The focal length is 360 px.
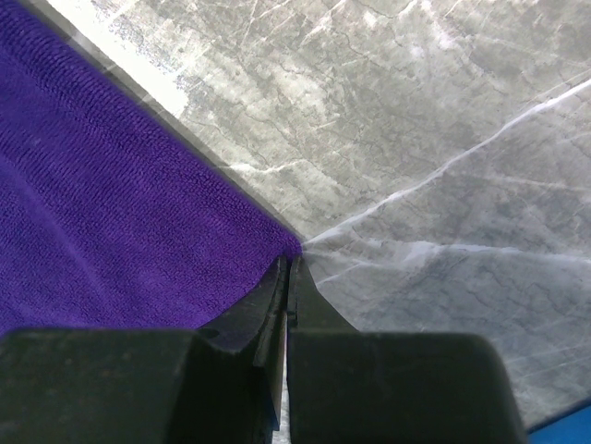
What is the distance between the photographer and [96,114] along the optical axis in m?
0.124

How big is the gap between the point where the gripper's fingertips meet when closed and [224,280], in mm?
30

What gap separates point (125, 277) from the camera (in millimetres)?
156

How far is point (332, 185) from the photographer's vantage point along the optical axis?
0.135 m

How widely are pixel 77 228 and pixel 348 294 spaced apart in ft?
0.379

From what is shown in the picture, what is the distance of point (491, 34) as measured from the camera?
10.8 centimetres

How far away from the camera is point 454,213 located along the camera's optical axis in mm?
137

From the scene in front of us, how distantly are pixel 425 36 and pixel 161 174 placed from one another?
0.331 ft

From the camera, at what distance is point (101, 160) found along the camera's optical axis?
13.2 centimetres

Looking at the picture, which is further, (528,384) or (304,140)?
(528,384)

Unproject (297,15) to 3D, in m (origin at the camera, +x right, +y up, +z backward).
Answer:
(-0.002, 0.062, -0.109)

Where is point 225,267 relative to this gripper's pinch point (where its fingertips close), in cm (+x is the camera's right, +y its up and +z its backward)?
(-2.7, -0.2, -0.4)

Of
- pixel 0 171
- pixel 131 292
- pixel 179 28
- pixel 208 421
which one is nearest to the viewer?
pixel 208 421

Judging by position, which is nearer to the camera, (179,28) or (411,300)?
(179,28)

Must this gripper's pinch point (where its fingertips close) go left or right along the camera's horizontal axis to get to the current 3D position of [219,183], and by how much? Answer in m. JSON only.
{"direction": "left", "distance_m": 0.026}

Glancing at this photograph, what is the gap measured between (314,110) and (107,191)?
0.084 metres

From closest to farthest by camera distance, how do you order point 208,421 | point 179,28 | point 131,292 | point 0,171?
point 208,421
point 179,28
point 0,171
point 131,292

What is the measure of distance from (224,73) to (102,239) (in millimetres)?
84

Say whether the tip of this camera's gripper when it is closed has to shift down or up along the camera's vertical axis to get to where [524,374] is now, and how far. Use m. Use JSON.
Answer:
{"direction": "down", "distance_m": 0.056}

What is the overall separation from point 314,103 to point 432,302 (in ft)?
0.323

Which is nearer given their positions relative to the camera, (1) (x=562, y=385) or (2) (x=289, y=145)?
(2) (x=289, y=145)

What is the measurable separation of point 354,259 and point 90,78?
116 mm

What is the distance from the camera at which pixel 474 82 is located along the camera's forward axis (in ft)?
0.377

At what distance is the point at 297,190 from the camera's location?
0.449 feet

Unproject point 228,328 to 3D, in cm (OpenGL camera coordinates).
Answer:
(-1.6, -2.3, -7.6)

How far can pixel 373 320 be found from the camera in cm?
16.5

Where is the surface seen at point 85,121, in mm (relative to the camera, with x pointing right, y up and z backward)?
(-76, 34, -125)
